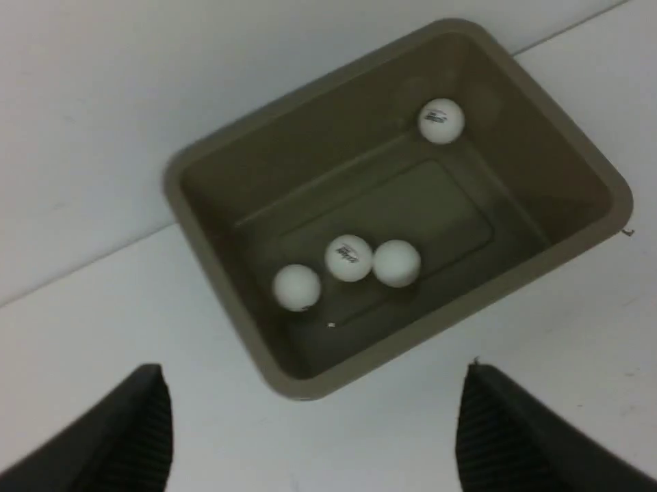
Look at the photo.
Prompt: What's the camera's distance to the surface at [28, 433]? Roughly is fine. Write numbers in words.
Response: Fifty-two centimetres.

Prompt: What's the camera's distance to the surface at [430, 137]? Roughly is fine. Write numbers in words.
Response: Fifty-eight centimetres.

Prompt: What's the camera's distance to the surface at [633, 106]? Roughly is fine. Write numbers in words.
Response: Sixty-one centimetres.

